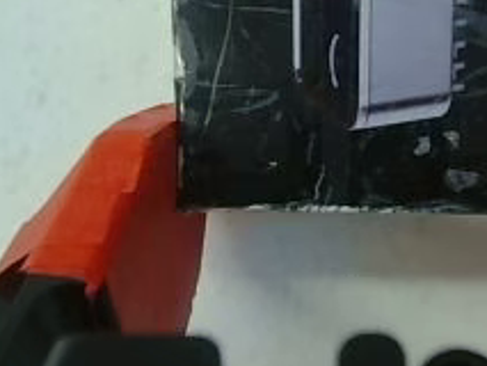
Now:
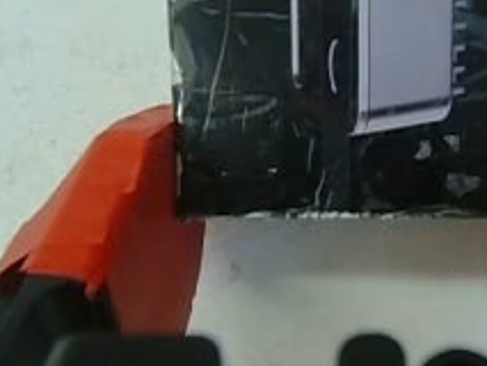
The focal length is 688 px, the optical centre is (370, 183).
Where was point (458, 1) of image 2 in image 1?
moved
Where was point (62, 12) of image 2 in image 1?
out of view
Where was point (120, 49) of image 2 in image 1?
out of view
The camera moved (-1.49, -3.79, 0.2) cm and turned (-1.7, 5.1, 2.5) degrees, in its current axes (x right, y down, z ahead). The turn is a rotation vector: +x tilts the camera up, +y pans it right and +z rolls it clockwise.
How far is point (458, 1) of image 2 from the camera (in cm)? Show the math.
Match in image 1: it moved, so can't triangulate
Estimated depth ≈ 9.8 cm
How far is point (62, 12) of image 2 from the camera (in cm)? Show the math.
Match in image 1: out of view, so can't triangulate
Estimated depth ≈ 12.2 cm
